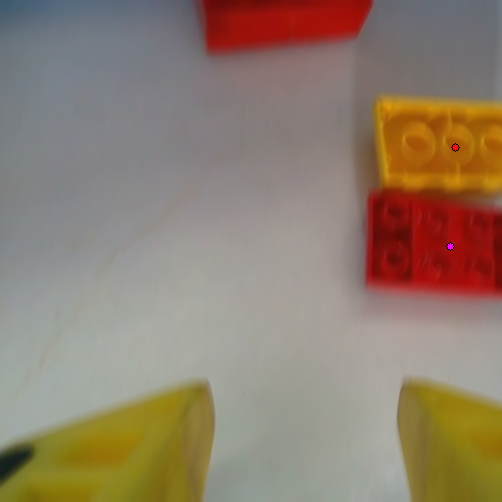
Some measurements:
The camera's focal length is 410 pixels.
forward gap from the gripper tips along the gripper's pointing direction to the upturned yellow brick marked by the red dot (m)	0.085
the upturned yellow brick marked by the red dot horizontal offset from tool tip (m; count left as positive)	-0.056
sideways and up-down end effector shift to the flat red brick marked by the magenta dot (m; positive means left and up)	[-0.051, +0.012]
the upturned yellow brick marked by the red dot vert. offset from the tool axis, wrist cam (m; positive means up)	+0.041
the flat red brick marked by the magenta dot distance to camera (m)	0.142
